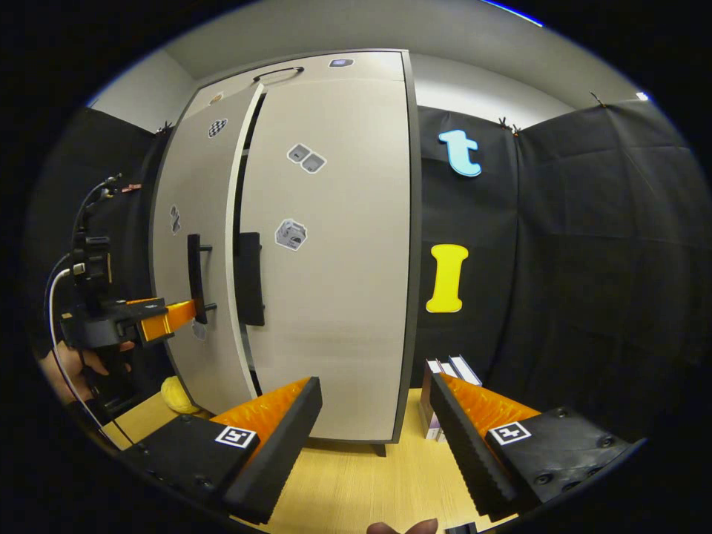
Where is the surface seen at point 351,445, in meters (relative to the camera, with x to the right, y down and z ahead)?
(-0.024, 0.555, 0.479)

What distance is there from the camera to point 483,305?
941mm

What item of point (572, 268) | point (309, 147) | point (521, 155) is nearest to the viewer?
point (309, 147)

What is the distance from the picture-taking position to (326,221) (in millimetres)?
314

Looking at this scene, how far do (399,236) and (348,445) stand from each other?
0.63 m

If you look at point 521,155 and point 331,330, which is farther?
point 521,155

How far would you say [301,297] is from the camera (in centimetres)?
32.6

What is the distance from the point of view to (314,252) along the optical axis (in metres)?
0.32

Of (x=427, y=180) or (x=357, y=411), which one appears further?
(x=427, y=180)

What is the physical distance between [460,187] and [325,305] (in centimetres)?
86.3

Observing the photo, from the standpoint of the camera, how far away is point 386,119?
0.980ft

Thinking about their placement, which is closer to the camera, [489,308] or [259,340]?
[259,340]

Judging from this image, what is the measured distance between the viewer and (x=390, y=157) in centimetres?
30.6

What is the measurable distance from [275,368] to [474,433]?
34.9cm

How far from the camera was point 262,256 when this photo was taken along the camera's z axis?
0.32m

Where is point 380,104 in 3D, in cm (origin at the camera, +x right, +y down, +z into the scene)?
(3.3, -29.5, 29.5)

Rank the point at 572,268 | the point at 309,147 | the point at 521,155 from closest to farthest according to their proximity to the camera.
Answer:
the point at 309,147
the point at 572,268
the point at 521,155

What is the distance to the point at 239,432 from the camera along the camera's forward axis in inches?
2.51

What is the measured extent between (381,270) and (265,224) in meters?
0.18

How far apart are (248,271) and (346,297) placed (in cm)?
14.2

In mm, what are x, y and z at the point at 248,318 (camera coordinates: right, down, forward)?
(-153, 81, 303)

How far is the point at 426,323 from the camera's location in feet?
3.09

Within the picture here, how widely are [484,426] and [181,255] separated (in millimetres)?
451
